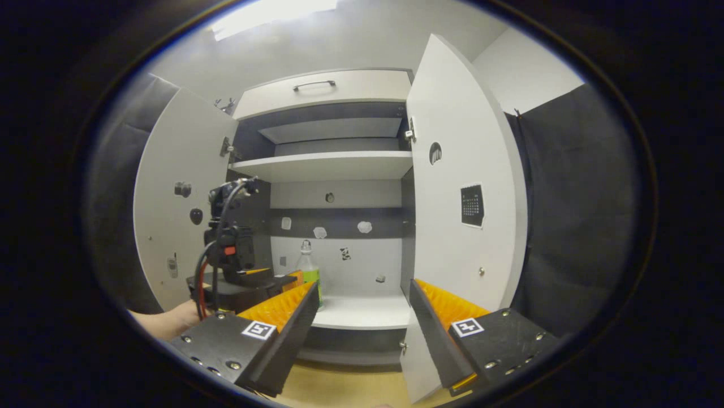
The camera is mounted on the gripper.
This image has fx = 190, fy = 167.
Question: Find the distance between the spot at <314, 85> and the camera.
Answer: Roughly 0.371 meters

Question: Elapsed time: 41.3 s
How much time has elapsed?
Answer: 41.3 s

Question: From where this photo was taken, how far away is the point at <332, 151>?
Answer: Roughly 0.641 meters

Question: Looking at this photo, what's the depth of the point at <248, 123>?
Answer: Roughly 0.406 meters

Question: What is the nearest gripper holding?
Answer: Nothing, its jaws are open

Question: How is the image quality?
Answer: It is fairly clear, with strong fisheye distortion and dark edges.

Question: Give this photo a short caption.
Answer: Open gripper facing an open white cabinet

